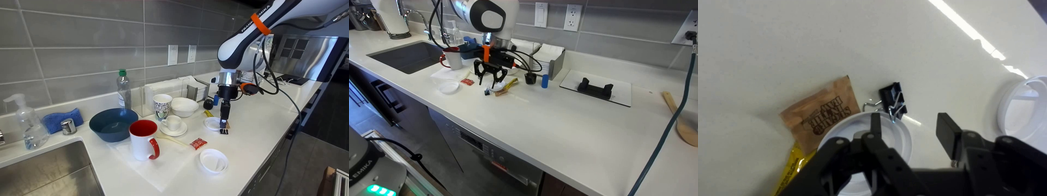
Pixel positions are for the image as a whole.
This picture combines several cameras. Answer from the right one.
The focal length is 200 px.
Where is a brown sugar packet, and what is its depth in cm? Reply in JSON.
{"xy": [820, 114], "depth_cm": 16.3}
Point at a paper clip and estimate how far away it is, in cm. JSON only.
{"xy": [891, 95], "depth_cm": 18.4}
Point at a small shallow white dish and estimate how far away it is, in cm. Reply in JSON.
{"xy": [906, 140], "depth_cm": 19.6}
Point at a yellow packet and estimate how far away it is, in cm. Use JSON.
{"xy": [792, 166], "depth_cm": 16.6}
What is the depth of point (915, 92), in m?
0.20
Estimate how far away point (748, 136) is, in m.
0.16
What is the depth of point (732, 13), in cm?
13.5
